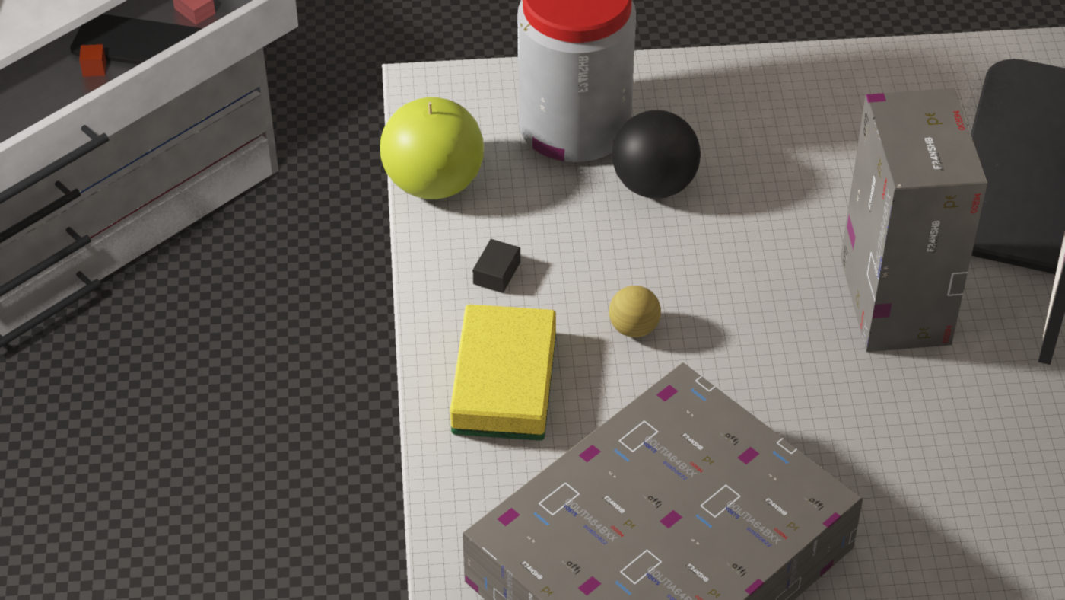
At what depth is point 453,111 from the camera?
5.265ft

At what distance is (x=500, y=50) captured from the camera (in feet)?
10.242

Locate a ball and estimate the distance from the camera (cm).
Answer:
(656, 154), 159.2 cm

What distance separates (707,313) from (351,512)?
1.096 metres

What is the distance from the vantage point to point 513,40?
3136 millimetres

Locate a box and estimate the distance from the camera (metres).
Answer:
[667, 510], 1.377 metres

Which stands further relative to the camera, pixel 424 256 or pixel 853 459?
pixel 424 256

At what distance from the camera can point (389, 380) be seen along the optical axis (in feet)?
8.894

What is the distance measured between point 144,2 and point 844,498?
1537 millimetres

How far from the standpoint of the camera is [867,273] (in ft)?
4.964

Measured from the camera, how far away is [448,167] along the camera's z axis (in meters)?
1.594

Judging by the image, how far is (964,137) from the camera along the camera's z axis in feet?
4.747

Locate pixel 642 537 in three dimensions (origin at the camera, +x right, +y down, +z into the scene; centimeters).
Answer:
(6.9, 15.0, 136.3)

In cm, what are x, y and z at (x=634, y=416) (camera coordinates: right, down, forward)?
(6.7, 7.7, 142.8)

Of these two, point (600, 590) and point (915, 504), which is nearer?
point (600, 590)

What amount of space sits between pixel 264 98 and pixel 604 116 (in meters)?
1.295

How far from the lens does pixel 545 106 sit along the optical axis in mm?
1624

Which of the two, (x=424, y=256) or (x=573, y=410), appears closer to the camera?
(x=573, y=410)

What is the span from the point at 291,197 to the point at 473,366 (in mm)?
1469
